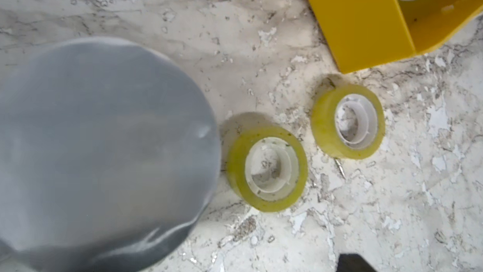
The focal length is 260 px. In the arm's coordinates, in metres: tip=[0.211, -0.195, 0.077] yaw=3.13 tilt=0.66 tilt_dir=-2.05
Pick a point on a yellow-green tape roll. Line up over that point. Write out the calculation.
Yellow-green tape roll: pixel (267, 161)
Spot straight below the gripper: (196, 217)
Gap right in the image ≈ 0.047 m
Gap up in the image ≈ 0.032 m
Image right, in the arm's axes = (cos(yaw), sin(yaw)) = (cos(3.13), sin(3.13)) = (-1.000, 0.012)
Image up, in the arm's axes = (-sin(yaw), cos(yaw)) = (-0.012, -1.000)
Move = gap right * image right + gap up * image up = 0.047 * (-1.000, 0.012) + 0.032 * (-0.012, -1.000) = (-0.047, -0.031) m
Target = tip + move = (0.211, -0.195) + (-0.047, -0.031) = (0.164, -0.226) m
Length of the move = sqrt((-0.047)^2 + (-0.031)^2) = 0.056 m
Already lined up (within 0.02 m)? 0.056 >= 0.02, so no
